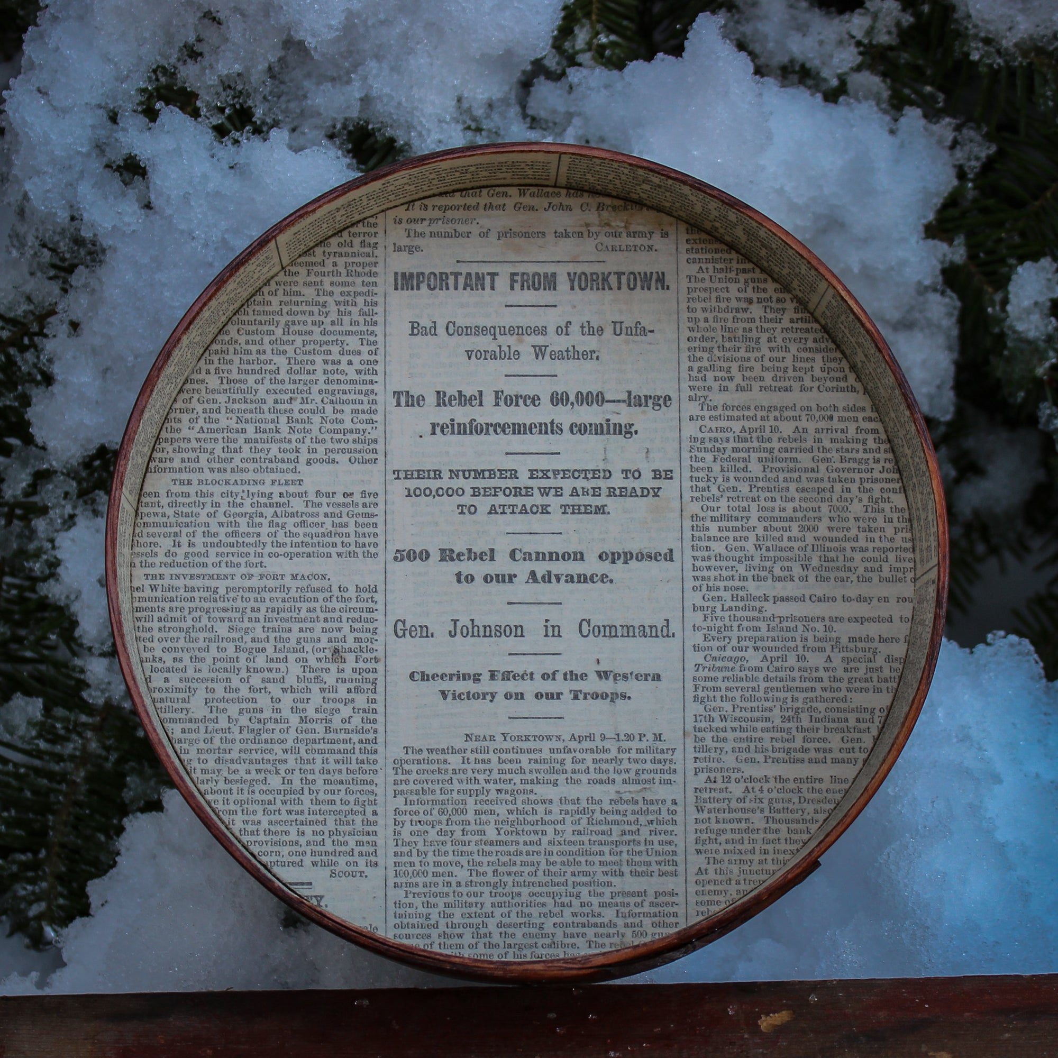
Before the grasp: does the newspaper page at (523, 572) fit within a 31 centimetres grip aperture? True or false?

true

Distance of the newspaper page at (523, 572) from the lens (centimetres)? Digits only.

27.7

